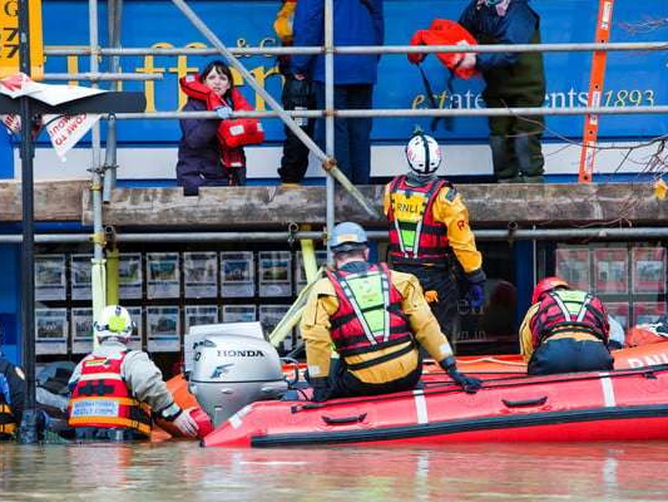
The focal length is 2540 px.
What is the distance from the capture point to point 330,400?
1619 centimetres

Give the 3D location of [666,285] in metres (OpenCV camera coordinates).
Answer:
(2.94, 0.31, 22.54)

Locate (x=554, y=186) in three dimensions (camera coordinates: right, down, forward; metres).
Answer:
(1.69, -0.50, 19.51)

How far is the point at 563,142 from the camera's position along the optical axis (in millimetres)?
22478

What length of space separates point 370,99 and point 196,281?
3292 mm

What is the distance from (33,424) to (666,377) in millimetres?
4037

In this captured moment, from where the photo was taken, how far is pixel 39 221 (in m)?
20.8

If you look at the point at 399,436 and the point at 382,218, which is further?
the point at 382,218

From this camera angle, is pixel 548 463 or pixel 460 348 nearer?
pixel 548 463

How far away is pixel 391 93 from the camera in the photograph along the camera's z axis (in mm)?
22748

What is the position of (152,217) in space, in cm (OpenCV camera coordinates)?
(-141, -26, 1969)

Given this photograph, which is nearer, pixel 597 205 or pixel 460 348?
pixel 597 205

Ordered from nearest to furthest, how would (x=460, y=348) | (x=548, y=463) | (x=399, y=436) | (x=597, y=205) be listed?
(x=548, y=463) < (x=399, y=436) < (x=597, y=205) < (x=460, y=348)

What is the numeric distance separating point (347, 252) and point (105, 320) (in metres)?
2.38

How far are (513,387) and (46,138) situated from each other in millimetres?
7910

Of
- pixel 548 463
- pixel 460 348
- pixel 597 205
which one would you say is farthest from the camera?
pixel 460 348

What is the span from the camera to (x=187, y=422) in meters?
17.7

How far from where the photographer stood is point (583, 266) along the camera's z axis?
75.4 ft

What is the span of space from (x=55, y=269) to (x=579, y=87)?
16.6 feet

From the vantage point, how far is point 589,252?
22.9m

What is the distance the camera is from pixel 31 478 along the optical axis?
10.9 meters

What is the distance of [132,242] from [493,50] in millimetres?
4040

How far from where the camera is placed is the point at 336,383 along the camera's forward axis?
53.7ft
